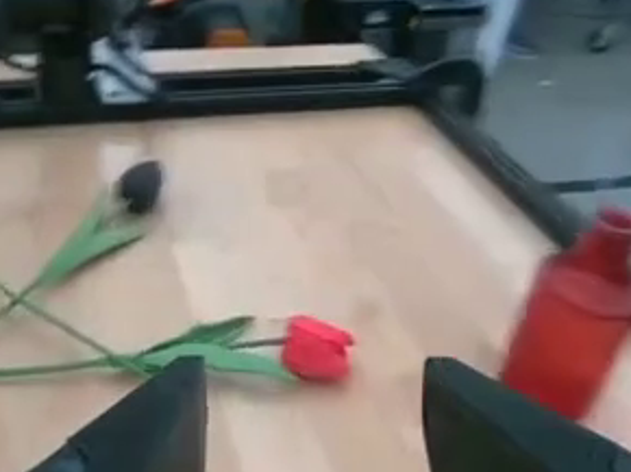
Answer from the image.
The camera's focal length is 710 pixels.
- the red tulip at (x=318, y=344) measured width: 38mm
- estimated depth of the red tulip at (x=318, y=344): 420mm
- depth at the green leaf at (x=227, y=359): 422mm
